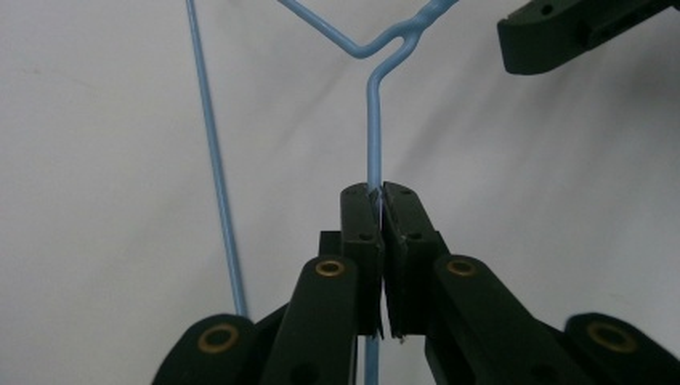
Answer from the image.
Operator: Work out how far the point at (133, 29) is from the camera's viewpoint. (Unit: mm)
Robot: 220 millimetres.
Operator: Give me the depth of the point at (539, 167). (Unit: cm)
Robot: Looks like 17.2 centimetres.
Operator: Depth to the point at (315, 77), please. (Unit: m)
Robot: About 0.199 metres.
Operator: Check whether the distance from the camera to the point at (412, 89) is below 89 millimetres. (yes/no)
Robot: No
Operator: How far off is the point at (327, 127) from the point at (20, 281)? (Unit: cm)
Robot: About 16.4 centimetres.
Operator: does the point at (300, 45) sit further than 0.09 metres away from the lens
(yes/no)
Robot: Yes
